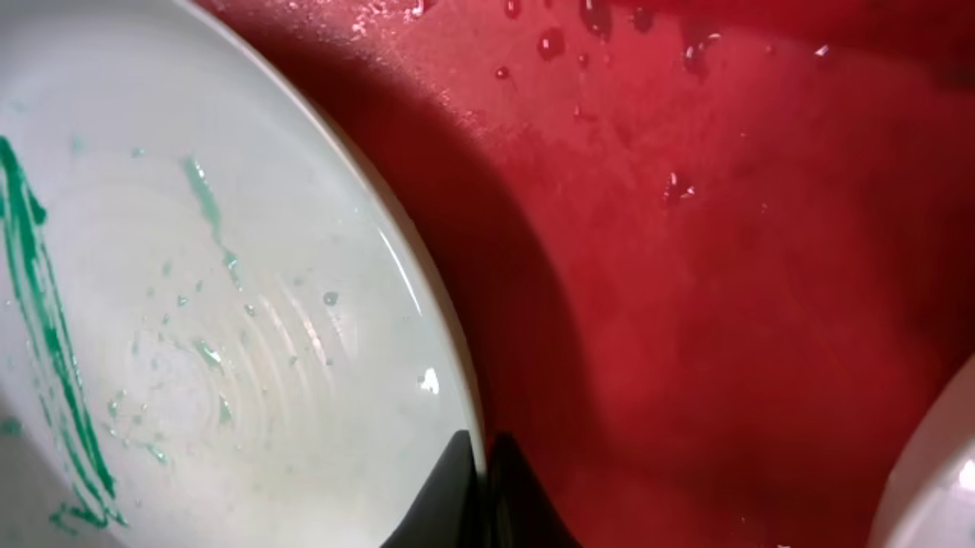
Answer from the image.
Operator: How much lateral travel brings the tool tip in line with the plate at 238,388?
Robot: 5.6 cm to the left
Operator: How far should the end effector advance along its axis to be level with the plate at 238,388?
Robot: about 1.9 cm
